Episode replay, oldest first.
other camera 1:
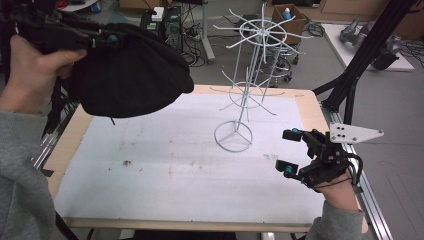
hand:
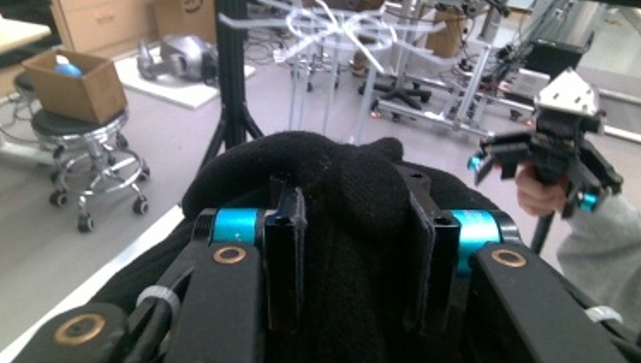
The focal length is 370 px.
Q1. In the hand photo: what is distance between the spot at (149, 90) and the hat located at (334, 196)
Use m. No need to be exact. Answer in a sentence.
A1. The segment joining the spot at (149, 90) and the hat located at (334, 196) has a length of 2.5 m.

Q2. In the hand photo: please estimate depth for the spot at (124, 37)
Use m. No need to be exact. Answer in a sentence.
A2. The camera is separated from the spot at (124, 37) by 2.7 m.

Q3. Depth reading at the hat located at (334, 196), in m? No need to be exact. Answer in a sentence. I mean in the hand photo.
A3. The estimated depth of the hat located at (334, 196) from the camera is 0.1 m.

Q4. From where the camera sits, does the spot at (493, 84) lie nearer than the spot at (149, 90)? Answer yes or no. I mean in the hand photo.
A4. no

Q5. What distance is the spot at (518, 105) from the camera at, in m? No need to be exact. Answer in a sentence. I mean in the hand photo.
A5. Measured from the camera, the spot at (518, 105) is 2.5 m away.

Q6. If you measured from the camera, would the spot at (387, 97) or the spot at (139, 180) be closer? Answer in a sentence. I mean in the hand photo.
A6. Between the spot at (387, 97) and the spot at (139, 180), the one that comes first in depth is the spot at (139, 180).

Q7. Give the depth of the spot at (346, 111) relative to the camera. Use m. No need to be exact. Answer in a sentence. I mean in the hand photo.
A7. As far as I can tell, the spot at (346, 111) is 2.4 m from the camera.

